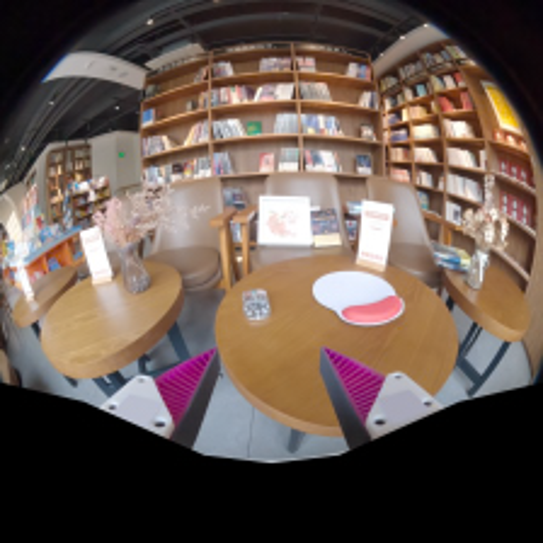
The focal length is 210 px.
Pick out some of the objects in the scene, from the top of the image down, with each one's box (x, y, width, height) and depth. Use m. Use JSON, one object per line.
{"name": "book", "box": [247, 121, 15, 15], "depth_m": 1.865}
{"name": "book", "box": [259, 153, 15, 19], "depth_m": 2.079}
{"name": "book", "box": [356, 153, 17, 22], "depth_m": 1.936}
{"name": "brown leather chair", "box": [233, 172, 121, 102], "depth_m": 1.203}
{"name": "brown leather chair", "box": [366, 175, 75, 113], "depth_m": 1.062}
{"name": "brown leather chair", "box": [148, 177, 90, 114], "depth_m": 1.243}
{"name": "dried pink flowers", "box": [92, 182, 116, 65], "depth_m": 0.464}
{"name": "white framed picture", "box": [257, 196, 56, 51], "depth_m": 1.173}
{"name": "white table sign", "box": [356, 201, 37, 71], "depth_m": 0.600}
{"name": "book", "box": [310, 208, 32, 39], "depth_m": 1.153}
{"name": "white table sign", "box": [80, 225, 34, 59], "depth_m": 0.608}
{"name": "glass vase", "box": [119, 242, 31, 51], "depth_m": 0.543}
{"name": "white and red mouse pad", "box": [313, 272, 92, 55], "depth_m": 0.517}

